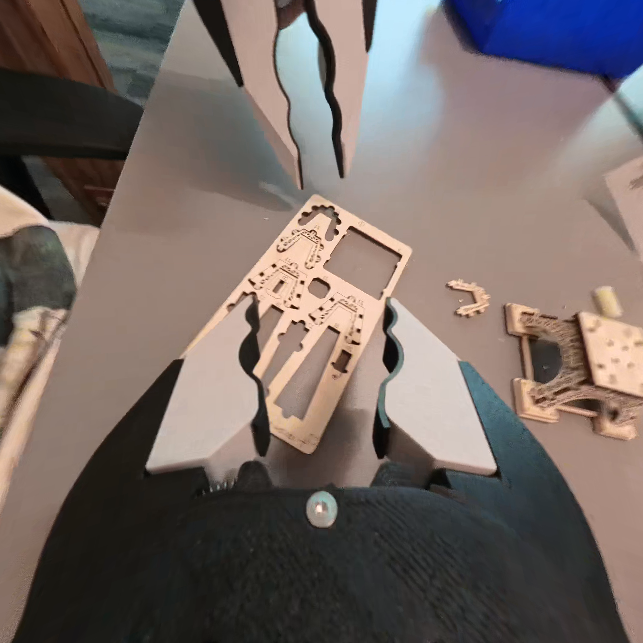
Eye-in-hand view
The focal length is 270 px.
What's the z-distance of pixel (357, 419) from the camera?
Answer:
16.0cm
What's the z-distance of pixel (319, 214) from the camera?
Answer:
21.2cm
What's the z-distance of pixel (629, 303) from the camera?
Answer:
23.6cm
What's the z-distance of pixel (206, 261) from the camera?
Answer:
18.1cm
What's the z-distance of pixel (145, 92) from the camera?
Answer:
124.8cm
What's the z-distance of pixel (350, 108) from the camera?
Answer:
16.6cm
